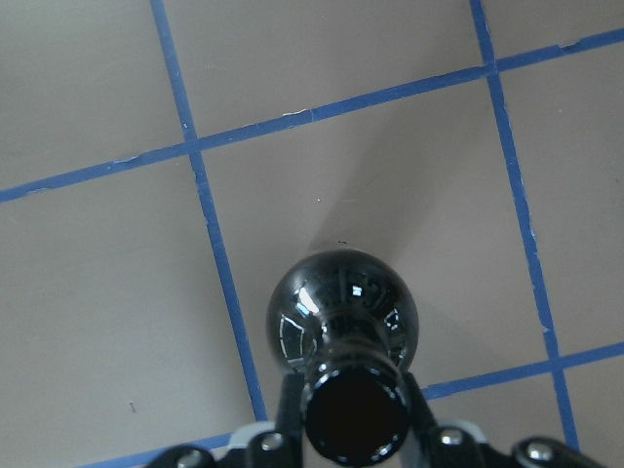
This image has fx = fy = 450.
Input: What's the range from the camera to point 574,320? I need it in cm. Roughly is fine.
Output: Looking through the camera, point 574,320 is about 36 centimetres away.
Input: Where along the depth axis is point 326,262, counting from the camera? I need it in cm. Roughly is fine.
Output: Measured from the camera, point 326,262 is 22 centimetres away.
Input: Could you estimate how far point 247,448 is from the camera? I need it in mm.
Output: The camera sees point 247,448 at a depth of 111 millimetres.
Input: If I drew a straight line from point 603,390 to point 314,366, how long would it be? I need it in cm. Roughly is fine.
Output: distance from point 603,390 to point 314,366 is roughly 32 centimetres
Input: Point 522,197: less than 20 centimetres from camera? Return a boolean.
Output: False
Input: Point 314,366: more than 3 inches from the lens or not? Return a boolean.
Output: True
